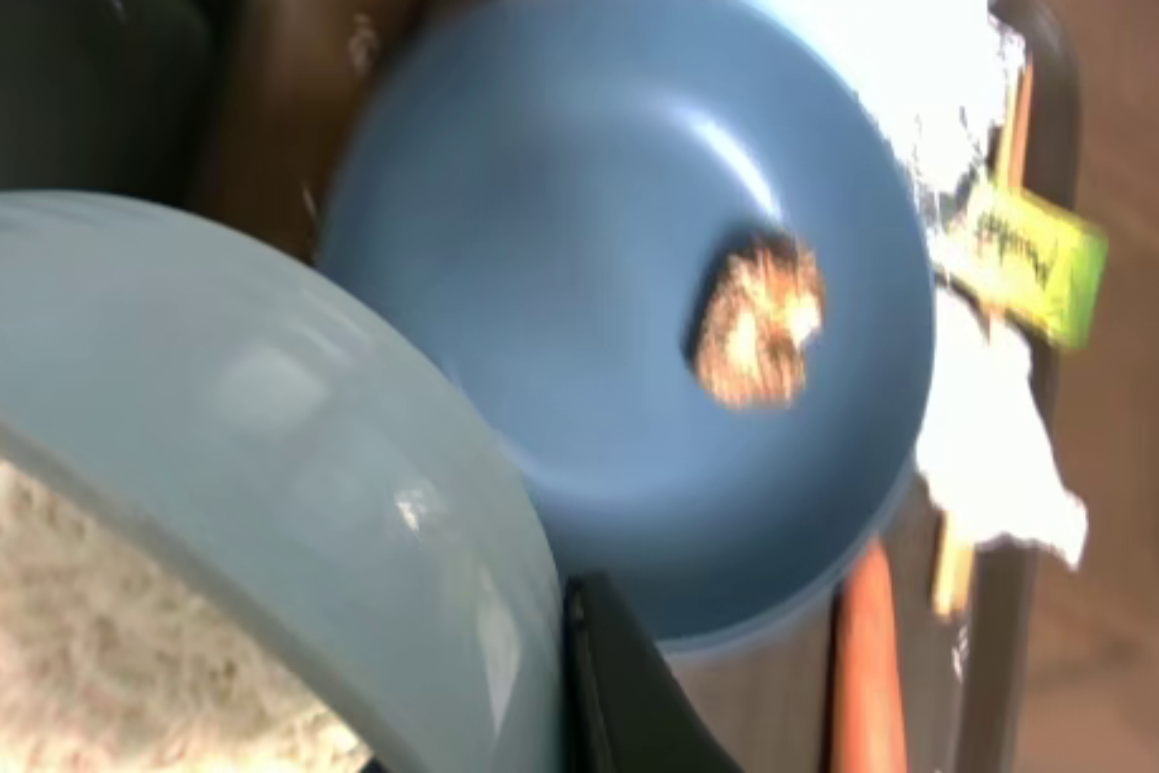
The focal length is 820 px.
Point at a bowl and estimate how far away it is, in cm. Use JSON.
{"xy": [612, 127], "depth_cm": 28.4}
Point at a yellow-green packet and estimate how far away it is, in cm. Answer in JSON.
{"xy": [1023, 251], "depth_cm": 33.7}
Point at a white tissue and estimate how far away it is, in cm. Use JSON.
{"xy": [983, 453], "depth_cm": 30.9}
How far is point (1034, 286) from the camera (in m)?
0.334
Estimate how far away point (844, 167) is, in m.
0.278
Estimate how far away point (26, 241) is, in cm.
7.1
